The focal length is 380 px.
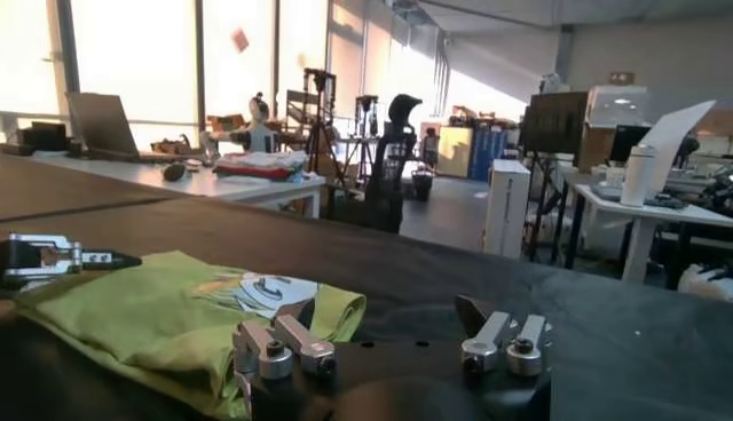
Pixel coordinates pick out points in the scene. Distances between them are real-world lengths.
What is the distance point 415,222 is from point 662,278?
2.141 m

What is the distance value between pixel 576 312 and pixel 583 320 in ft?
0.064

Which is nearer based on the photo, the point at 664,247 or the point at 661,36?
the point at 664,247

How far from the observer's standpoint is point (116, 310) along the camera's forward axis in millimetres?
337

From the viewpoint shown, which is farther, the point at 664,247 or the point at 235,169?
the point at 664,247

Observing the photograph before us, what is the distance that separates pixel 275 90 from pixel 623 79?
5923 millimetres

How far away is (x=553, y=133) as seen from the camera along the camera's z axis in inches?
82.25

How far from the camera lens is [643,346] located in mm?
402

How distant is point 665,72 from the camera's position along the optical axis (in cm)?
632.3

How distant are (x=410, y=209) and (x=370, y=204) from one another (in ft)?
8.126

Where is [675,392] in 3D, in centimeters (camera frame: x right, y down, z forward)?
(27.2, 15.6, 33.2)

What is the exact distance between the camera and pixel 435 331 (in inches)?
16.02

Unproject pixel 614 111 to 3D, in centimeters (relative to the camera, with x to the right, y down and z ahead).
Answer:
(392.5, -168.2, 595.4)

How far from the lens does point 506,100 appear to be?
683.9cm

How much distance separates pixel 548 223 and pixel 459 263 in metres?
3.439

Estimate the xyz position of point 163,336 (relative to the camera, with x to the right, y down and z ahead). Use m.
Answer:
(-0.174, 0.101, 0.317)

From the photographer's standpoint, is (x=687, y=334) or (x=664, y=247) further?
(x=664, y=247)

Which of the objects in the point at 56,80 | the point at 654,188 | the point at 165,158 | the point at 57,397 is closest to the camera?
the point at 57,397

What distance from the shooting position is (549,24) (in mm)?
6495

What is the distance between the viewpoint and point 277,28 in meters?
5.207

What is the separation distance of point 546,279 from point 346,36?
6994 mm

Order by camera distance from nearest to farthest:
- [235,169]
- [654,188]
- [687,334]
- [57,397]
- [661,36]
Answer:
1. [57,397]
2. [687,334]
3. [235,169]
4. [654,188]
5. [661,36]

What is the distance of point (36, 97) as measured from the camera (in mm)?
2886
